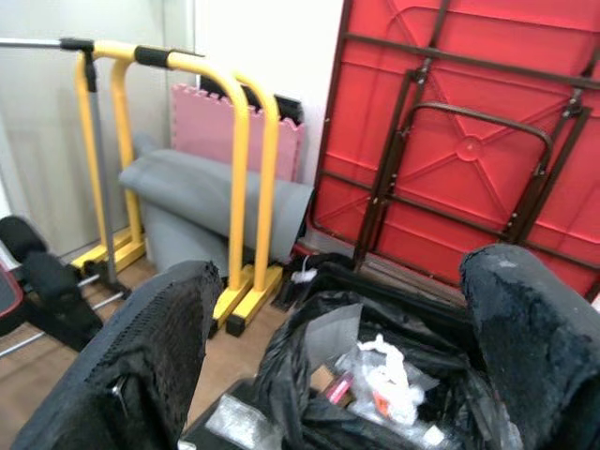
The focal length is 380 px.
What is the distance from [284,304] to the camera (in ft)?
4.204

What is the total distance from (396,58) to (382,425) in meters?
0.874

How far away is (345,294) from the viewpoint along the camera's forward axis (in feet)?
3.196

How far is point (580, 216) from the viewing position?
3.070ft

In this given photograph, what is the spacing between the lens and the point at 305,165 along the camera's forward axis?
1.336 metres

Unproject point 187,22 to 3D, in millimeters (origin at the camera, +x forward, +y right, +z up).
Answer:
(1334, -397, 694)

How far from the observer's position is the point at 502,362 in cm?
8.1

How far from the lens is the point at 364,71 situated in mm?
1063

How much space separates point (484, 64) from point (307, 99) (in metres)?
0.529

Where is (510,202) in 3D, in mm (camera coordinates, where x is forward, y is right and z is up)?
(996, 552, 47)

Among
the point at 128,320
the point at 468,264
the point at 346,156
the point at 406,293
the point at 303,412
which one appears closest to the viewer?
the point at 128,320

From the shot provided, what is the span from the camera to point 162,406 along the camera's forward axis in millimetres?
70

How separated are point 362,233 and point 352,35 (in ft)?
1.878

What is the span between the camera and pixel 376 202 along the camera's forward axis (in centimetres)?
112.8

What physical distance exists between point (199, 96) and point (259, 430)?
107.2cm

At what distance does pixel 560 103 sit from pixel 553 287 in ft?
3.325

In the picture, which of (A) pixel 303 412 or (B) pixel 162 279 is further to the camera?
(A) pixel 303 412

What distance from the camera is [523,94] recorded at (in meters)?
0.902

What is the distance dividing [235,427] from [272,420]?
0.195 m

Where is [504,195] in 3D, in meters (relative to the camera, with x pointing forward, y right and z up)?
(0.998, 0.538, 0.064)

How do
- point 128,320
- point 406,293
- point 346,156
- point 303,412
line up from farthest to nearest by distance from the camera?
point 346,156, point 406,293, point 303,412, point 128,320

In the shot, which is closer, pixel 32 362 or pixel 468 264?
pixel 468 264
